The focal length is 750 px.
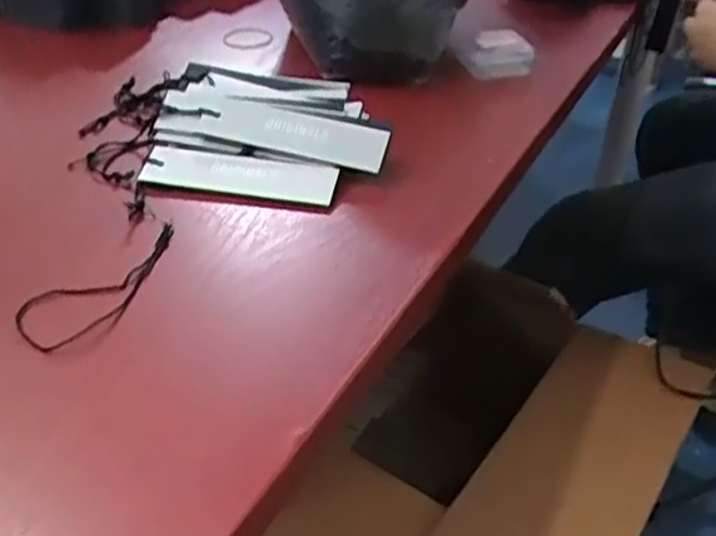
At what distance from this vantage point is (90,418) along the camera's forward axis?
24.52 inches

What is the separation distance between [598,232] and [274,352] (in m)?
0.655

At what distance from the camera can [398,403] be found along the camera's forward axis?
1.250m

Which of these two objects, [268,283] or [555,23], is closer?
[268,283]

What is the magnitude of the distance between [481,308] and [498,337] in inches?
2.82

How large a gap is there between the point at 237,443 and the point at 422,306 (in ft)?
1.609

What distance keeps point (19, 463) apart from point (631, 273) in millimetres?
911

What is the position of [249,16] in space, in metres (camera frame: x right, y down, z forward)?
(-0.113, -0.262, 0.782)

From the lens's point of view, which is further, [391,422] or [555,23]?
[391,422]

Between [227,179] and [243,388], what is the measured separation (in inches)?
7.94

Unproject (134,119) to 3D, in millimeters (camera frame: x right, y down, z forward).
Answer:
(-172, -114, 579)

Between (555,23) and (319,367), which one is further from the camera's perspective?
(555,23)

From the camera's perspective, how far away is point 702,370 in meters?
1.084

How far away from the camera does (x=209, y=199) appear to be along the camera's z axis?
480 millimetres

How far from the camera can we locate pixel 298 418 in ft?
2.083

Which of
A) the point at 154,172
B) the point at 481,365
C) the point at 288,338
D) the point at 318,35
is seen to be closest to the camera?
the point at 154,172

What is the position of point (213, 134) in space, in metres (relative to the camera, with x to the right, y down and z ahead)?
(-0.099, -0.092, 0.516)

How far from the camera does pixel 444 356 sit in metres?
1.161

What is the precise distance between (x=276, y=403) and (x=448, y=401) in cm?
64.8

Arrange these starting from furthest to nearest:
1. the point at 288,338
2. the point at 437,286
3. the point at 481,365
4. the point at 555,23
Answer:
the point at 481,365, the point at 437,286, the point at 555,23, the point at 288,338

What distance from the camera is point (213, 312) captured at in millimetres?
564

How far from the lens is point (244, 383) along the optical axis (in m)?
0.612

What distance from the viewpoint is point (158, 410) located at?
62.6 centimetres
